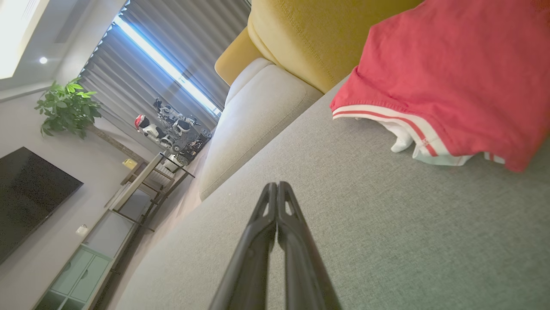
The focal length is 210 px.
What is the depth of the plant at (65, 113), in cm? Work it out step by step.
Actual span ≈ 71.2 cm
Opposite edges: (47, 135), (84, 92)
Span in the image = √((84 - 47)² + (135 - 92)²) = 57 px
Depth = focal length · actual span / span in the image = 210 · 71.2 / 57 = 262.3 cm
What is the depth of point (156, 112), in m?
3.58
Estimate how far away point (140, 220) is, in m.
2.54
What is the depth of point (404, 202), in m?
0.17
